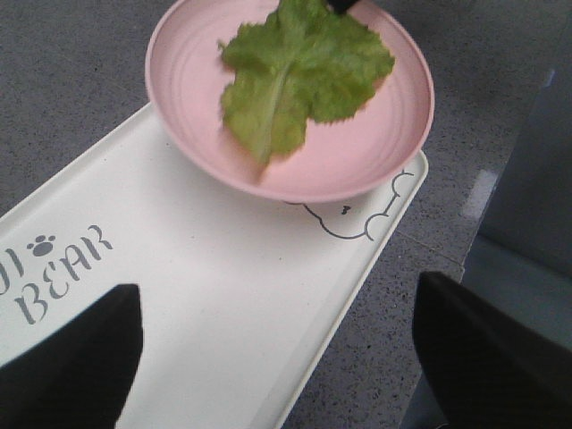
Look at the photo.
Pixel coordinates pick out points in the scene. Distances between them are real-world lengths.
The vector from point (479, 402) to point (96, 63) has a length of 512 millimeters.
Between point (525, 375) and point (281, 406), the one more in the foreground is point (525, 375).
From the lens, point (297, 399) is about 295 millimeters away.
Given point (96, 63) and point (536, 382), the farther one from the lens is point (96, 63).
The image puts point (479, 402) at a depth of 90 millimeters.
